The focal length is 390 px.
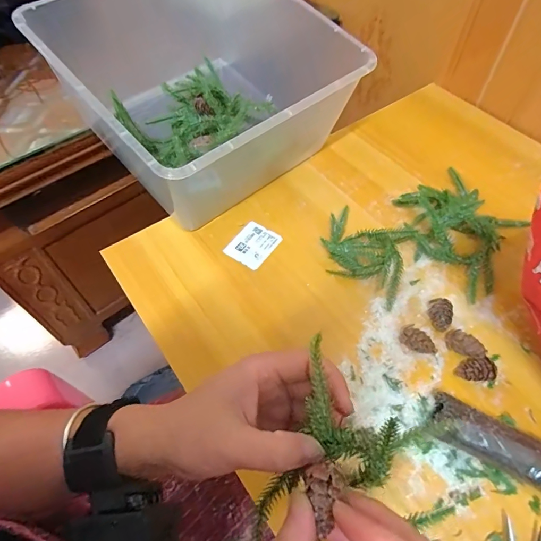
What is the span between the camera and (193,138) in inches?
19.38

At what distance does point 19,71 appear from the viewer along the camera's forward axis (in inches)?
26.09

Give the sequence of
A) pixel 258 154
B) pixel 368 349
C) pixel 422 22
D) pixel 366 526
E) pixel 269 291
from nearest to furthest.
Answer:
pixel 366 526 < pixel 368 349 < pixel 269 291 < pixel 258 154 < pixel 422 22

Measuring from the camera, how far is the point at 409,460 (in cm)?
33.7

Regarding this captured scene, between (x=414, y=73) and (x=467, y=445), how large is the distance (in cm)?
65.8

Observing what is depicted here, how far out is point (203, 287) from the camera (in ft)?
1.428

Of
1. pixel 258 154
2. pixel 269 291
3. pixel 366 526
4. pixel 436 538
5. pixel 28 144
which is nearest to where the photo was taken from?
pixel 366 526

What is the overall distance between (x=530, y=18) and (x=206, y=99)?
0.451 metres

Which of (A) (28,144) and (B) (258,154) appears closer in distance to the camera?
(B) (258,154)

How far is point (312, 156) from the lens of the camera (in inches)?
22.02

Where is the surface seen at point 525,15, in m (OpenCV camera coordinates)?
(0.346, -0.346, 0.530)

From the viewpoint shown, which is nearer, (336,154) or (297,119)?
(297,119)

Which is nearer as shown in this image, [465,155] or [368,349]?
[368,349]

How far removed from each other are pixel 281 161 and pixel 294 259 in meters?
0.135

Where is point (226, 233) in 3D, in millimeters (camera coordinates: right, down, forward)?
(-55, -46, 483)

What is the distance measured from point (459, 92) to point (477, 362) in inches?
19.39

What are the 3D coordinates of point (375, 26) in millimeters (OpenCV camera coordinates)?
(193, -448, 716)

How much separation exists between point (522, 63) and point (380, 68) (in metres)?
0.263

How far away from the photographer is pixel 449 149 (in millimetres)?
564

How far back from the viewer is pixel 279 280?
442mm

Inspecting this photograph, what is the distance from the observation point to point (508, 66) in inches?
22.94

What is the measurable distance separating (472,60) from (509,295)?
405 millimetres

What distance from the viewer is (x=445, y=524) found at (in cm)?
31.4
